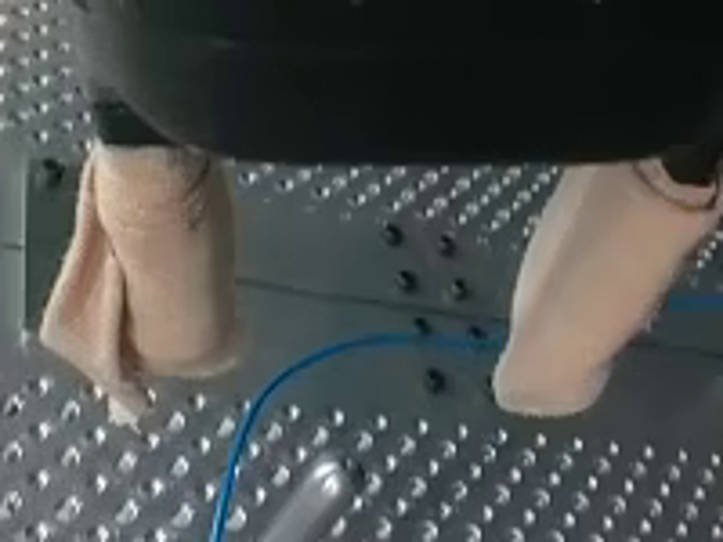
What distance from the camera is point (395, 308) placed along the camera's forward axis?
514mm

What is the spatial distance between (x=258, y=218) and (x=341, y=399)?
0.343 feet

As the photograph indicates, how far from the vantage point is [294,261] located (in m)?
0.507

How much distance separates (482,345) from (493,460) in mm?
66

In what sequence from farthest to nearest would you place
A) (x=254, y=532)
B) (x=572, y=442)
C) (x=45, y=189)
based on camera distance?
1. (x=572, y=442)
2. (x=45, y=189)
3. (x=254, y=532)

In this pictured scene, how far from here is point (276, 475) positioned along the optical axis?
1.389ft

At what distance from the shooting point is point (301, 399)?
1.479ft

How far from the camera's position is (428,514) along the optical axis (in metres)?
0.437

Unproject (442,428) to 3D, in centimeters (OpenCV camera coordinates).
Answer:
(3.5, 6.8, 47.5)

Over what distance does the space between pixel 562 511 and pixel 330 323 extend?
12.8 centimetres

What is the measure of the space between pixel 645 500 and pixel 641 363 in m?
0.089

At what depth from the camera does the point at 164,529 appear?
38.2 cm

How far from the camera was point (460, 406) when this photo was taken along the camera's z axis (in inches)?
19.23

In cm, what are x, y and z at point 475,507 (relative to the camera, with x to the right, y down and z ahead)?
(4.6, 9.7, 45.1)

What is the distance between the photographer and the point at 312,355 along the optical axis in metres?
0.461

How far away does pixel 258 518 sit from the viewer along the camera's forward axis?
0.402 m

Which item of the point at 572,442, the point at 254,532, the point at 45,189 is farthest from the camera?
the point at 572,442

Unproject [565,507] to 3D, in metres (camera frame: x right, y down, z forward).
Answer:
(0.087, 0.101, 0.473)

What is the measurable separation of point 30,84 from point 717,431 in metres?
0.375

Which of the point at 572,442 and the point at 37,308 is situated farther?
the point at 572,442

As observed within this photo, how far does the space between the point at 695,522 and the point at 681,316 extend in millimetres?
142

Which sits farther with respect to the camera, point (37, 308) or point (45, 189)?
point (45, 189)
